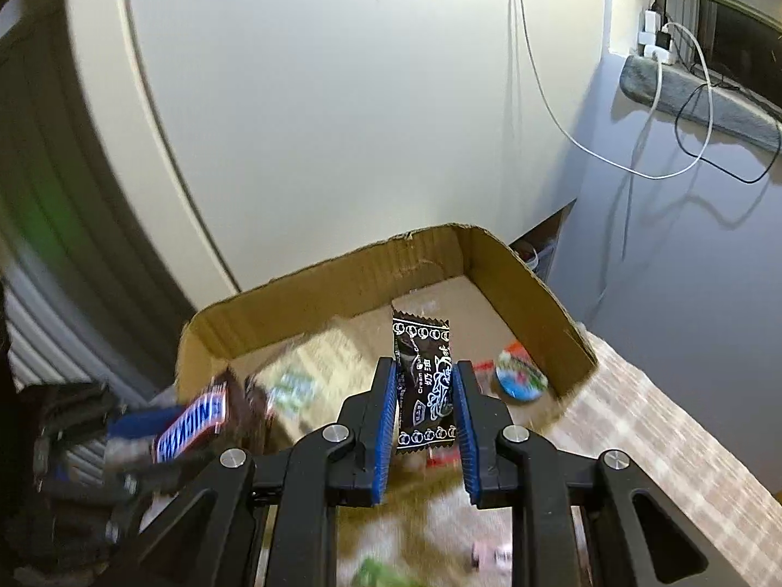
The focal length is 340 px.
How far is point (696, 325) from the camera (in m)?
0.511
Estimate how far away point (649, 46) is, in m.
0.413
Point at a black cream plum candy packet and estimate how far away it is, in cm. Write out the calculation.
Position in the image: (423, 357)
Opposite edges: (422, 317), (426, 448)
Apparent size = sqrt((426 - 422)**2 + (448 - 317)**2) = 131 px
Physical size ~ 4.9 cm
Distance from the camera = focal length * physical size / apparent size = 340 * 4.9 / 131 = 12.7 cm
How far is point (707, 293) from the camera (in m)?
0.467
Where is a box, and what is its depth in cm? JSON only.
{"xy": [456, 273], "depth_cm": 31.3}
